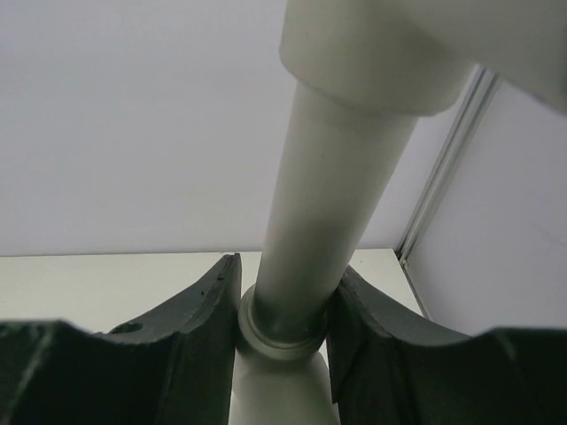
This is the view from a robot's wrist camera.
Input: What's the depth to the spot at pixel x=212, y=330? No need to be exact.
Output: Roughly 4 inches.
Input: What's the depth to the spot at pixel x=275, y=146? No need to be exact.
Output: Roughly 24 inches.
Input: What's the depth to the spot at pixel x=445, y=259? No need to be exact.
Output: Roughly 27 inches.
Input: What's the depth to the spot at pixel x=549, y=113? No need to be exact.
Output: Roughly 18 inches.
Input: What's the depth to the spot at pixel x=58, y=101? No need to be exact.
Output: Roughly 20 inches.
